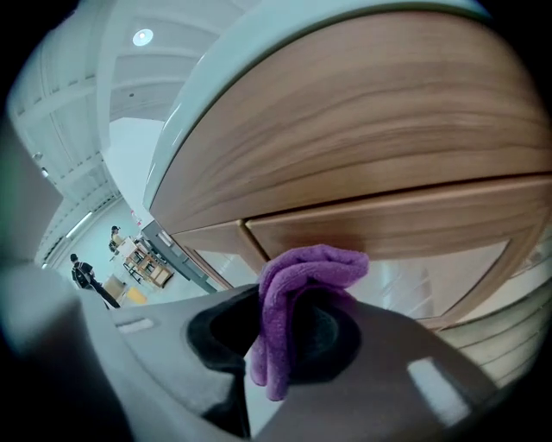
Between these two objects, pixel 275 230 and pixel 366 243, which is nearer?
pixel 366 243

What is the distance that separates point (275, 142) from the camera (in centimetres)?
6.0

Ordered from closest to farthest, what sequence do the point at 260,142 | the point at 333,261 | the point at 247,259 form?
1. the point at 260,142
2. the point at 333,261
3. the point at 247,259

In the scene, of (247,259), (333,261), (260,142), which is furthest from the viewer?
(247,259)

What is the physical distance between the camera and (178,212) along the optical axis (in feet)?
0.535

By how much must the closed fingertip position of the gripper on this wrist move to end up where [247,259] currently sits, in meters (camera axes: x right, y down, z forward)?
(-0.027, -0.006, 0.045)

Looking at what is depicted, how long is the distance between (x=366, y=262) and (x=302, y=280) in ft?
0.155

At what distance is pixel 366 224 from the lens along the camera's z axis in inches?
2.56

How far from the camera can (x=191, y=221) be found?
15.9cm

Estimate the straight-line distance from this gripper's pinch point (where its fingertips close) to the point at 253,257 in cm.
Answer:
4.1

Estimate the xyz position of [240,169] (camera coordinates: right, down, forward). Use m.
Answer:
(-0.023, -0.033, 0.079)

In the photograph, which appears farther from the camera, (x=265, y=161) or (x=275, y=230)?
(x=275, y=230)

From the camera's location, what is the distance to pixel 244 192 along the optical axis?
0.296 ft

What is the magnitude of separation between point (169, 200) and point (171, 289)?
78.53 inches

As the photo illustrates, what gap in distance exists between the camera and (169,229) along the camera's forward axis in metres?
0.239

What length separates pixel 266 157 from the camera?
6.7cm

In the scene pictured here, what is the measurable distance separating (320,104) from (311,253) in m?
0.086

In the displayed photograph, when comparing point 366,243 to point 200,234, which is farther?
point 200,234

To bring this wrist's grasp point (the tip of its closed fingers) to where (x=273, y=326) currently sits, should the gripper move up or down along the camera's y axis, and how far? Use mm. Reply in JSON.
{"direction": "down", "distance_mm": 23}

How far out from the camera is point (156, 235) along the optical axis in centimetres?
70.2

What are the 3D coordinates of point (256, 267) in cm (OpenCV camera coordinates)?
(-2.4, 5.7, 15.3)

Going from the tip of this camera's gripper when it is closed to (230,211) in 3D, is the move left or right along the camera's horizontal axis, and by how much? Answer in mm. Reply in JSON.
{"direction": "left", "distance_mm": 33}

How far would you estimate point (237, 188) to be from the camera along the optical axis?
0.297ft

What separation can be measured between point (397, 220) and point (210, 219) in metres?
0.157

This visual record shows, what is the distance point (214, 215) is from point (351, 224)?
121mm

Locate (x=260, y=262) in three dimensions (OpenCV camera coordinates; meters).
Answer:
(-0.018, 0.046, 0.140)

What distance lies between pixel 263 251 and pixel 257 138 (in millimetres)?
101
